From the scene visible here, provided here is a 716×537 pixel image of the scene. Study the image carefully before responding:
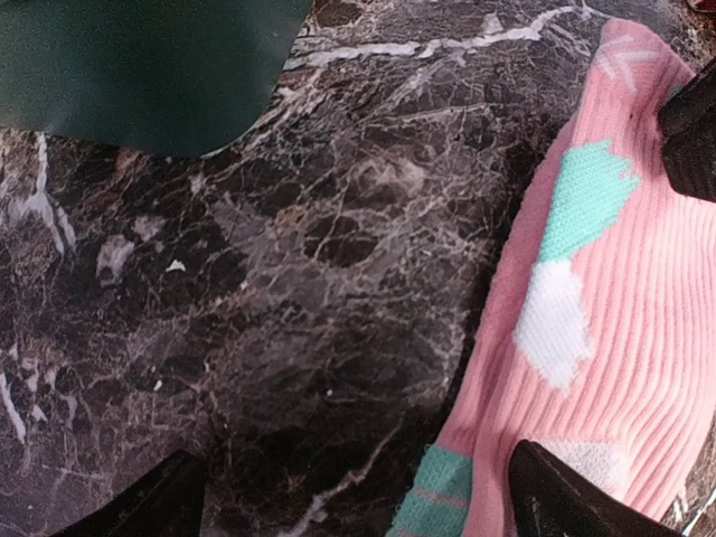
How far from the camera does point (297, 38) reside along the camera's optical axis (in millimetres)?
114

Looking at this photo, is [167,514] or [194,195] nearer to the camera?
[167,514]

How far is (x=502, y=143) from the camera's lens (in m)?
0.11

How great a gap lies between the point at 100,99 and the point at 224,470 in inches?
4.03

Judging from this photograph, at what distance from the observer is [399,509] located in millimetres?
98

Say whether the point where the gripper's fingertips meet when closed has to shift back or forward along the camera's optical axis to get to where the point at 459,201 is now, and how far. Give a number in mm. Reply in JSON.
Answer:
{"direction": "forward", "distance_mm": 18}

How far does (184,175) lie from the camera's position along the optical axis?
107 millimetres

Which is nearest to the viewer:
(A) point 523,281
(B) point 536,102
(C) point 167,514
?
(C) point 167,514

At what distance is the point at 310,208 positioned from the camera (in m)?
0.11

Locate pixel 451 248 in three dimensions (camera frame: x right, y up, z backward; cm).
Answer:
(3.0, 0.6, -10.8)

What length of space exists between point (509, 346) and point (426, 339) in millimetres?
24

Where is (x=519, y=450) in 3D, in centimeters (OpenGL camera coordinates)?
(4.5, -4.7, -8.7)

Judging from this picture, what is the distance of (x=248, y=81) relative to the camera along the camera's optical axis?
83 millimetres

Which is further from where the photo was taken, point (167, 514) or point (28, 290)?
point (28, 290)

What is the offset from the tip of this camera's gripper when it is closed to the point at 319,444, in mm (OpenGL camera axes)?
(-11, 5, -8)

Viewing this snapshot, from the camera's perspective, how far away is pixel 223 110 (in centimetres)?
8.4

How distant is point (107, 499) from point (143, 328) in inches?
2.46

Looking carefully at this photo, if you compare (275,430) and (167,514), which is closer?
(167,514)

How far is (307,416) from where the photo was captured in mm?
101

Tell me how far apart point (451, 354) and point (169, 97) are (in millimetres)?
97

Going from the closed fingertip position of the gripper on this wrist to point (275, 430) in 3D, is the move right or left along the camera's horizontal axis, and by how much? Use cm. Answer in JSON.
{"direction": "left", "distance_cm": 2.3}

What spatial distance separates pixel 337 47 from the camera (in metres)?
0.11

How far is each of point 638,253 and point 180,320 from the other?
0.447 feet

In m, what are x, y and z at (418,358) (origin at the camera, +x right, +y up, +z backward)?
(0.020, -0.025, -0.105)

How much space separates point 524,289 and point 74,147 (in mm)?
151

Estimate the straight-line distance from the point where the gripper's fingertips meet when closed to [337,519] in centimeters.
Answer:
2.2

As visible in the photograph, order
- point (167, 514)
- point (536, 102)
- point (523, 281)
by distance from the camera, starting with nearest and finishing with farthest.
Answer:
point (167, 514) < point (523, 281) < point (536, 102)
